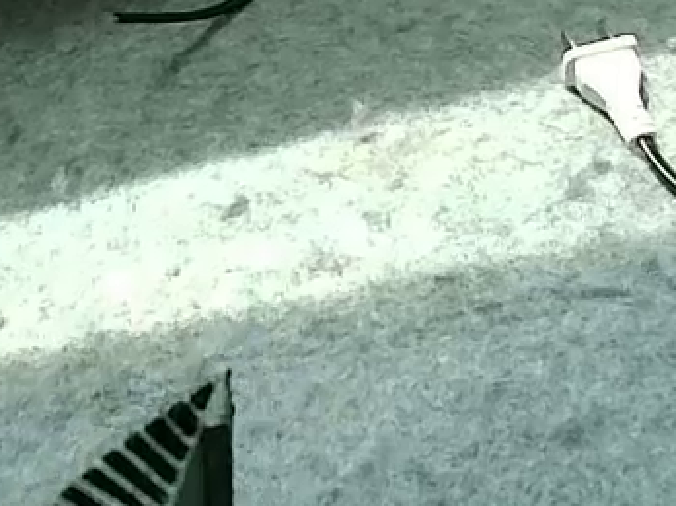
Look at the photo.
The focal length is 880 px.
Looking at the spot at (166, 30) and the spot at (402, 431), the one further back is the spot at (166, 30).
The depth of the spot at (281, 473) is twenty-three centimetres.
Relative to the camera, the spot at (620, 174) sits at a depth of twenty-eight centimetres.
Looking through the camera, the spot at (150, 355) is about twenty-six centimetres away.
